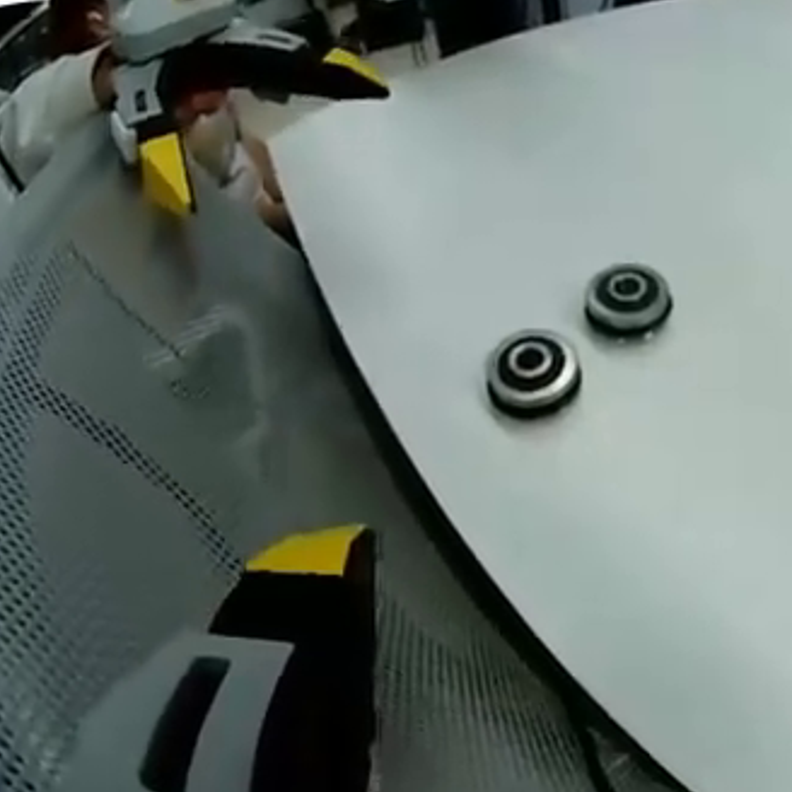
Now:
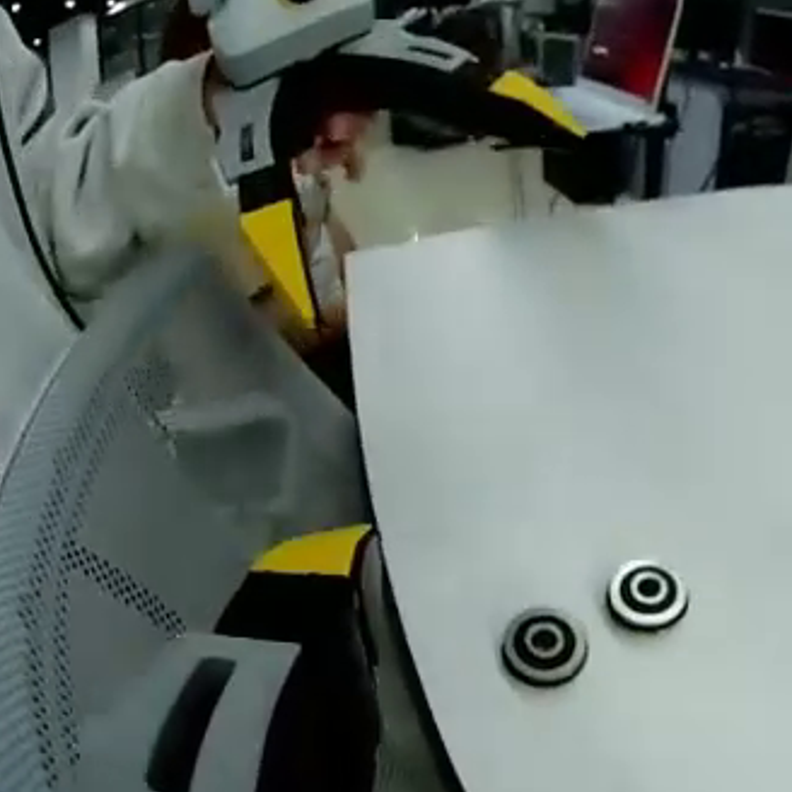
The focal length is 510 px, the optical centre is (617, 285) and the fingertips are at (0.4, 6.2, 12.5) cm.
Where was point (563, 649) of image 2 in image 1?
[551, 366]
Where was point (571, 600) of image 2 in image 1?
[550, 324]
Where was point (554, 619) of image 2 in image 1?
[536, 338]
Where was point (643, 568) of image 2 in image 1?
[618, 270]
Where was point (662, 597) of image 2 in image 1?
[643, 294]
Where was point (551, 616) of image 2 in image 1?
[533, 337]
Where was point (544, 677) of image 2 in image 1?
[535, 401]
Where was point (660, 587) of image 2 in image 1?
[639, 286]
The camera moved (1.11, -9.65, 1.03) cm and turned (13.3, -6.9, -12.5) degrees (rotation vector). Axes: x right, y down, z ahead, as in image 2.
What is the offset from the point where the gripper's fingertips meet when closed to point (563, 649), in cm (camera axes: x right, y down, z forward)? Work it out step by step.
Match in image 1: (551, 366)
Lens distortion: too large to triangulate
Estimated depth ≈ 20.4 cm
Right of the camera ≈ -2.7 cm
Down from the camera ≈ 18.0 cm
Offset = (right, down, depth) - fingertips = (-2.7, 18.0, 20.4) - (0.4, 6.2, 12.5) = (-3.1, 11.8, 7.9) cm
Is that point where the fingertips would close? no
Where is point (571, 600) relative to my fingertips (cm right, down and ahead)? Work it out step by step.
Match in image 1: (550, 324)
Lens distortion: too large to triangulate
Estimated depth ≈ 24.5 cm
Right of the camera ≈ -2.6 cm
Down from the camera ≈ 17.5 cm
Offset = (right, down, depth) - fingertips = (-2.6, 17.5, 24.5) - (0.4, 6.2, 12.5) = (-3.0, 11.3, 12.0) cm
Is that point where the fingertips would close? no
